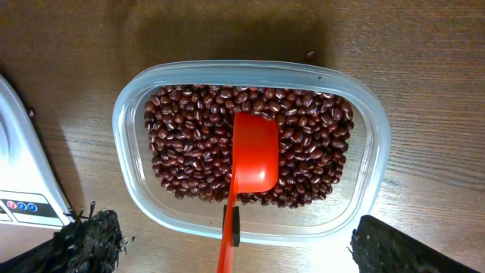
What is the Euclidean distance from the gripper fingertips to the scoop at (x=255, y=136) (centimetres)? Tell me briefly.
Around 6.9 cm, I'd say.
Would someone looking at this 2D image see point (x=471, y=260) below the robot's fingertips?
Yes.
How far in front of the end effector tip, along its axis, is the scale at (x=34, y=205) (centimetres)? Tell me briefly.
14.5 cm in the pointing direction.
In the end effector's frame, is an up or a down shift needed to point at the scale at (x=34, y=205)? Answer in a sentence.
Shift down.
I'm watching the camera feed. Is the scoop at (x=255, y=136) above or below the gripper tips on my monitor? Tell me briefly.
In the photo, the scoop at (x=255, y=136) is above the gripper tips.
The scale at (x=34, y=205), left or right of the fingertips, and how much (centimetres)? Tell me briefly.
Looks like 23.4 cm left.
